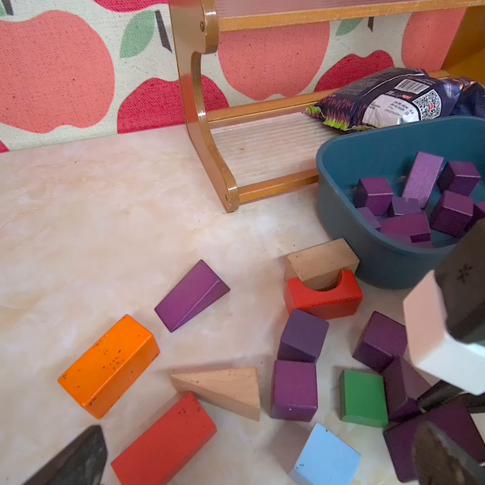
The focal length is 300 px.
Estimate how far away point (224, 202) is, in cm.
34.5
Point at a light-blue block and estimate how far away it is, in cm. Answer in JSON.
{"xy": [322, 473], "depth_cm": 17.2}
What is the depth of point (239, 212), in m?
0.347
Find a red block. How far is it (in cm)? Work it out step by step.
Pixel: (154, 458)
Endpoints: (144, 432), (181, 468)
Apparent span = √((181 - 144)² + (468 - 432)²) = 52 px
Actual span ≈ 3.1 cm
Distance from the camera = focal length · actual span / apparent span = 300 · 3.1 / 52 = 17.9 cm
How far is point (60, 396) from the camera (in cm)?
22.3
